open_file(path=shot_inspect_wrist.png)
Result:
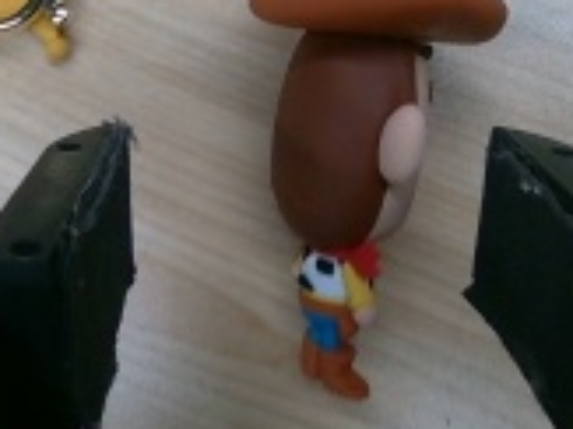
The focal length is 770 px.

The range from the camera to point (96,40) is 136 mm.
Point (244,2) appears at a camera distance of 137 mm.
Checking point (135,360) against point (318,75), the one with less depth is point (318,75).
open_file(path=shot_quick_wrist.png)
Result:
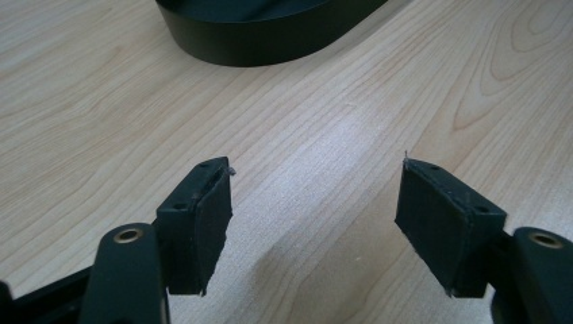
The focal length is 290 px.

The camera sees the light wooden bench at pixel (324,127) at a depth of 157 mm.
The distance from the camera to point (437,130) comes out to 149 mm.
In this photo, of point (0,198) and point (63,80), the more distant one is point (63,80).
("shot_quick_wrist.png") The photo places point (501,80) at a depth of 162 mm.
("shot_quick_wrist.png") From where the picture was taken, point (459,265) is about 70 mm away.
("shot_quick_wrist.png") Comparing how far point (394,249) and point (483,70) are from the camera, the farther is point (483,70).
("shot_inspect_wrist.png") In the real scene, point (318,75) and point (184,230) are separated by 42 mm, point to point.
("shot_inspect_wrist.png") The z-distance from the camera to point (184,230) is 140 mm.
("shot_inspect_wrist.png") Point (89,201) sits 85 mm from the camera.
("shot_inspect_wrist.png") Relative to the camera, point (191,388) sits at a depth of 143 mm.
